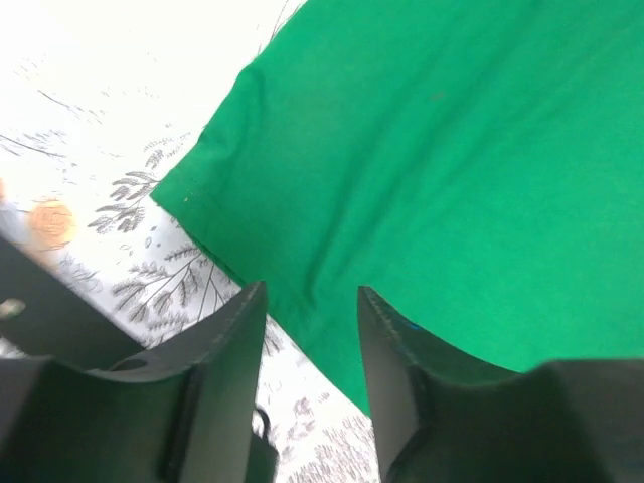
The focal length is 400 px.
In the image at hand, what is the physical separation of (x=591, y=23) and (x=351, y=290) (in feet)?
0.608

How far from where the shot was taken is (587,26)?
19.7 centimetres

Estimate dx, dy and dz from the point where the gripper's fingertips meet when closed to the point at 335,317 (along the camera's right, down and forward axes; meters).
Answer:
(0.014, 0.025, 0.089)

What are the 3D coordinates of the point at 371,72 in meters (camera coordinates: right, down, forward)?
(0.030, -0.088, 0.201)

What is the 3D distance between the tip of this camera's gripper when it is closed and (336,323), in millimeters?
96

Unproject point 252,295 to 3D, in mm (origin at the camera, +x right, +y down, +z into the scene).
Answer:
(-20, 16, 128)

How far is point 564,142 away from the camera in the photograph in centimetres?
21.4

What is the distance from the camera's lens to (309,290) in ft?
0.760

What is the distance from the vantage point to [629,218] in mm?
228

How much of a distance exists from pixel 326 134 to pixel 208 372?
0.162 metres

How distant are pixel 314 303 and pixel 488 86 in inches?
5.95

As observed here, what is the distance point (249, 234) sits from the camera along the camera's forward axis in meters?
0.222

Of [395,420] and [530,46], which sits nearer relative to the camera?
[395,420]

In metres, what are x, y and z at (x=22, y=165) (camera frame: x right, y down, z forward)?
(-0.160, -0.044, 0.214)

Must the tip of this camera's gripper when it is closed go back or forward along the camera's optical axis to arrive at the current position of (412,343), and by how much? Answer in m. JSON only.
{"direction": "back", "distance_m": 0.061}

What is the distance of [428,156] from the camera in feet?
0.694

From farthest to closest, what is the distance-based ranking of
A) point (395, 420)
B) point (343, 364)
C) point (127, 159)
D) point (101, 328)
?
point (343, 364)
point (127, 159)
point (101, 328)
point (395, 420)

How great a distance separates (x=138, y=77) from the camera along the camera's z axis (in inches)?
8.02

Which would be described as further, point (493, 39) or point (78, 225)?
point (78, 225)

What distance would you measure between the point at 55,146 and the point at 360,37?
6.76 inches

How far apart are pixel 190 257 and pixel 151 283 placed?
3.0 cm

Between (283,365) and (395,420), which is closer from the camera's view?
(395,420)

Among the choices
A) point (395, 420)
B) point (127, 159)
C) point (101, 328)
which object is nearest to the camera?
point (395, 420)

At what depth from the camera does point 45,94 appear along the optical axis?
0.671 feet

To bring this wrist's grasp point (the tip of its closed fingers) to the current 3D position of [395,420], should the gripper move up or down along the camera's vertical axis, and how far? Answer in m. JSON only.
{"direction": "down", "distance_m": 0.018}

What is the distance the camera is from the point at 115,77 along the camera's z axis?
0.667 feet

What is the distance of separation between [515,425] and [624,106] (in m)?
0.243
